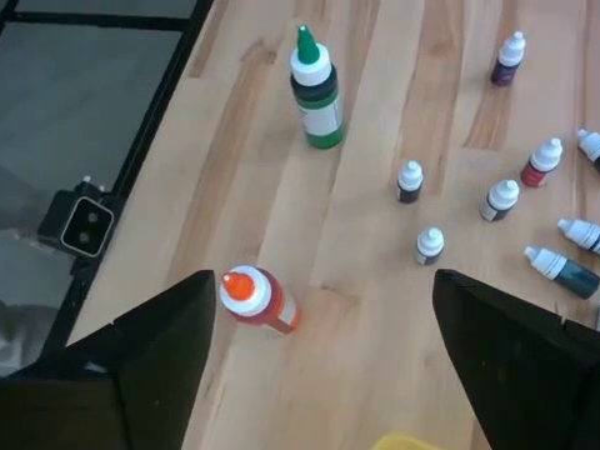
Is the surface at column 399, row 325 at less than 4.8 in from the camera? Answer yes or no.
no

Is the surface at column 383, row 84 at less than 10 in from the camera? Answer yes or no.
no

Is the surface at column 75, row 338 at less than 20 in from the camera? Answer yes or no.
yes

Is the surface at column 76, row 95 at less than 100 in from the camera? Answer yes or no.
yes

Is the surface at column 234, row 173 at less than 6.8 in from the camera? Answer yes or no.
no

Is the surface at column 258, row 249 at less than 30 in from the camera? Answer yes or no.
yes

